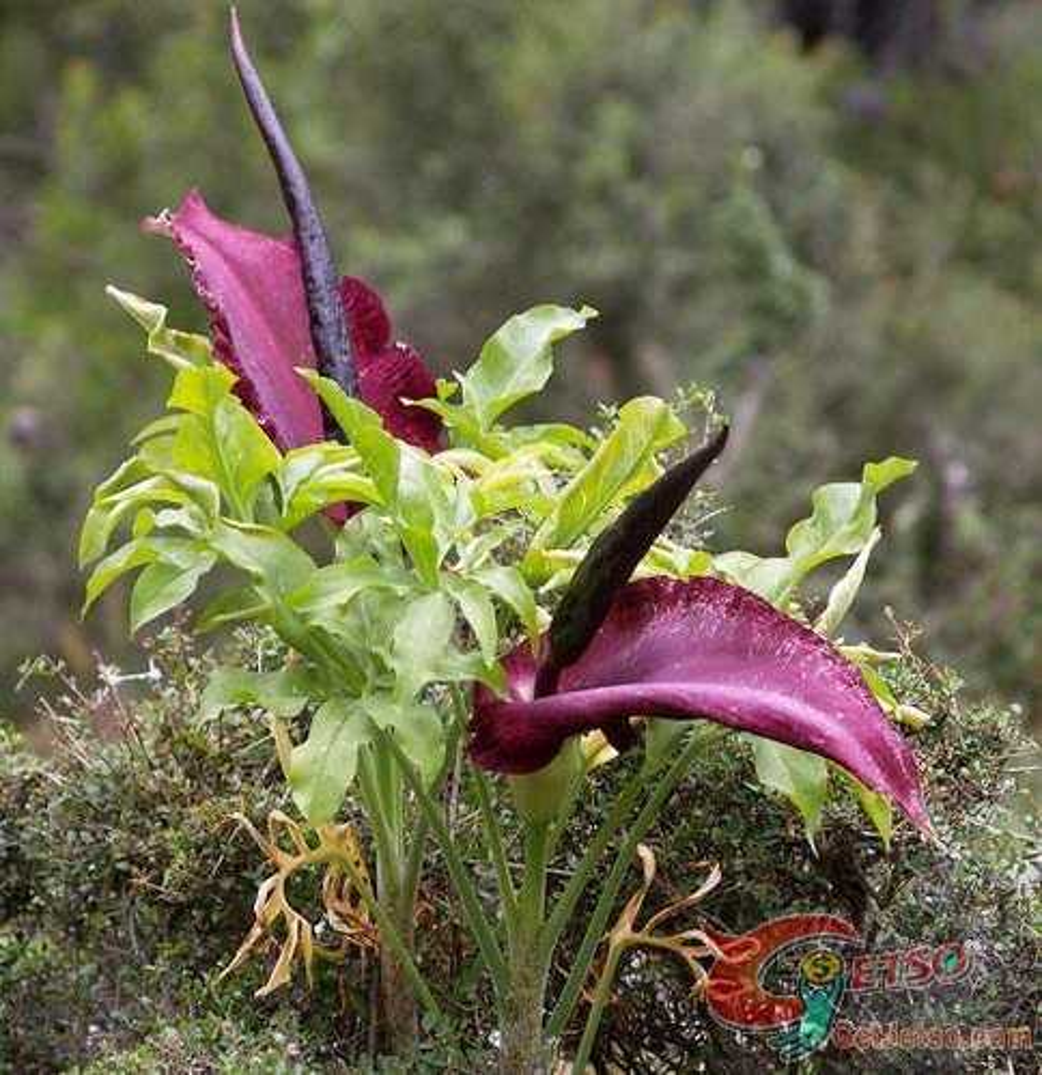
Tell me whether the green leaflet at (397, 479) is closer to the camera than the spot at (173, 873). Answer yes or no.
yes
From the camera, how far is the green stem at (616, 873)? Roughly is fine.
Roughly 8 ft from the viewpoint.
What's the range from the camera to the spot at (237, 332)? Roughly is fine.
8 ft or so.
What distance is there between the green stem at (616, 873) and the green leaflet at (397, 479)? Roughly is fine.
The distance is about 1 ft.
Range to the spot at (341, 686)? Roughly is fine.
8 ft, roughly.
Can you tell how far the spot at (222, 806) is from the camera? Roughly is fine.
9 ft or so.
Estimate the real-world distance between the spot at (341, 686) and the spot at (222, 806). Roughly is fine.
Somewhere around 1 ft.
